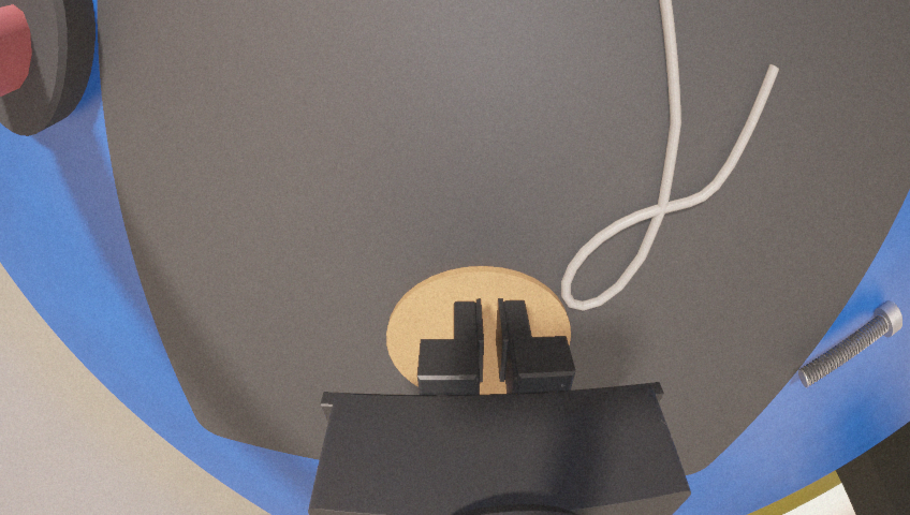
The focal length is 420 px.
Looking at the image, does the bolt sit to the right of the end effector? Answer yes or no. Yes
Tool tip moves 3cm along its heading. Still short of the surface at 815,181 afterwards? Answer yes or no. No
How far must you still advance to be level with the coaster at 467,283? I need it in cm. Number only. 1.7
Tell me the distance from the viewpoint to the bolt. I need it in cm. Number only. 19.4
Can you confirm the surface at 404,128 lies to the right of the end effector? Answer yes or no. No
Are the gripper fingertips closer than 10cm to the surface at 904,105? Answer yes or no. No
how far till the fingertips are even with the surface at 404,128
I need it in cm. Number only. 2.0
